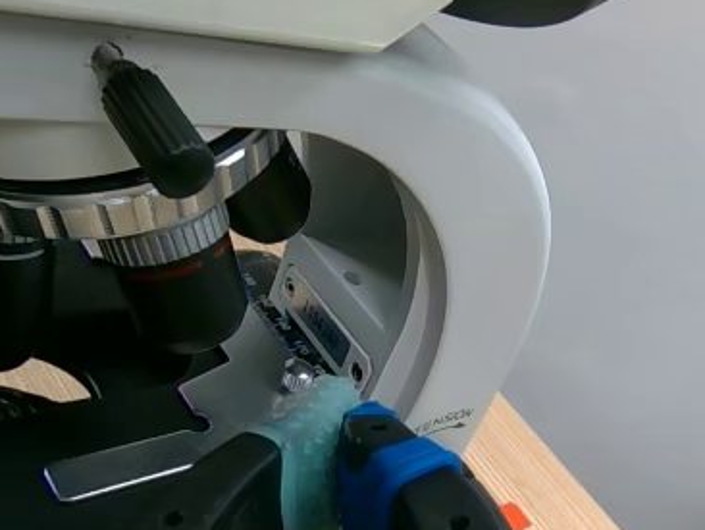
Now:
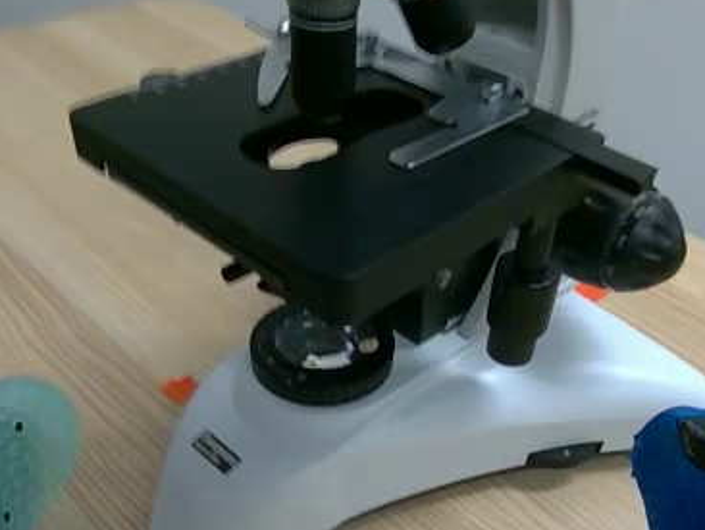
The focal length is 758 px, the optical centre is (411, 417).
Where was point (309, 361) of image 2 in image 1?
out of view
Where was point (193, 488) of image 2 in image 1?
out of view
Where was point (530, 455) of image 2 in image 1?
out of view
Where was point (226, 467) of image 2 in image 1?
out of view
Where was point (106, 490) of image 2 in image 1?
out of view
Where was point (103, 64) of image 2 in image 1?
hidden
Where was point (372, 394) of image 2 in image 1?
out of view
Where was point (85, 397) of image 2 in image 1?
out of view
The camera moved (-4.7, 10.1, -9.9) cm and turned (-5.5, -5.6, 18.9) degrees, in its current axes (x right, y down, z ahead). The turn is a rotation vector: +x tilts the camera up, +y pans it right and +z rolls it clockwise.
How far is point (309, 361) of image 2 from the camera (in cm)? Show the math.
In image 1: out of view, so can't triangulate
Estimated depth ~ 33.2 cm
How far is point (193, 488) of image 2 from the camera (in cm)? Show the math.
In image 1: out of view, so can't triangulate
Estimated depth ~ 32.1 cm
